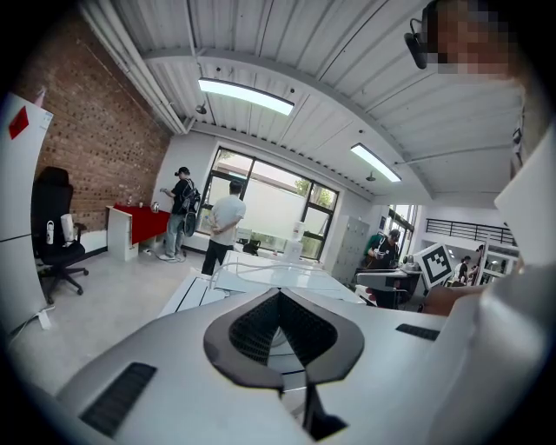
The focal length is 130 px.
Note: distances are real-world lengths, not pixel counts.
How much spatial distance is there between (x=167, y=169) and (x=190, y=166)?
23.77 inches

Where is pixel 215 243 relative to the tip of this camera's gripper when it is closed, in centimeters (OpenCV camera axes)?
(-80.0, 20.1, 147.4)

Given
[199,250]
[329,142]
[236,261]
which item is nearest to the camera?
[236,261]

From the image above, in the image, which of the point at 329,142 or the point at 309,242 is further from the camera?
the point at 309,242

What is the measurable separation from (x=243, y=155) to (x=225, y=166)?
1.797 ft

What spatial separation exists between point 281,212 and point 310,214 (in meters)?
0.861

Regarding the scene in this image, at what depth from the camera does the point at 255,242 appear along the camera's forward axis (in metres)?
3.230

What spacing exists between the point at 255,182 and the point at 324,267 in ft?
9.711

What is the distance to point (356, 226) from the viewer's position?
3170 mm

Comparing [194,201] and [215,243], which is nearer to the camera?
[215,243]

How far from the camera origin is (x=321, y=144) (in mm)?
2342

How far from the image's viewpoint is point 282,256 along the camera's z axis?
9.877ft

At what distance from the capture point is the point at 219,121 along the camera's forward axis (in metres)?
2.297

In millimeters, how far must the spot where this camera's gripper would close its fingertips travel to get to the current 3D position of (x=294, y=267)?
438

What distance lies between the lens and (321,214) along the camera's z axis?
3692mm

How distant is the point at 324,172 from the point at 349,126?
157.7 centimetres

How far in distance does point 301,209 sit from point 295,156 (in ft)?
4.549

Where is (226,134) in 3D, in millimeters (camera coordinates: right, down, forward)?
(-1179, -2065, 2562)

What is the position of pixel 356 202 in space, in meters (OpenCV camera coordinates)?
(2.396, -0.640, 3.612)

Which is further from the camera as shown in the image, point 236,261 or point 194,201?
point 194,201

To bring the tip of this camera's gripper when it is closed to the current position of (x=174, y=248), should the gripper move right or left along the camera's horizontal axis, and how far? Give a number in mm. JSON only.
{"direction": "left", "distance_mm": 1955}

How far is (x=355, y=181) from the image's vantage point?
10.849ft

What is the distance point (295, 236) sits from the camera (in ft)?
9.925

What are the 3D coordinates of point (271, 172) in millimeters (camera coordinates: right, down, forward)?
(-160, -1339, 3273)

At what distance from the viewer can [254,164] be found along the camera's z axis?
316.2 cm

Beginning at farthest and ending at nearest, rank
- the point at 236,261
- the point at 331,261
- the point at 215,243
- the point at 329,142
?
the point at 331,261
the point at 329,142
the point at 215,243
the point at 236,261

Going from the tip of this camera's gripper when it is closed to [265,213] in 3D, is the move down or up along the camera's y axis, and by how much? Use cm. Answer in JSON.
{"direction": "up", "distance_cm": 32.6}
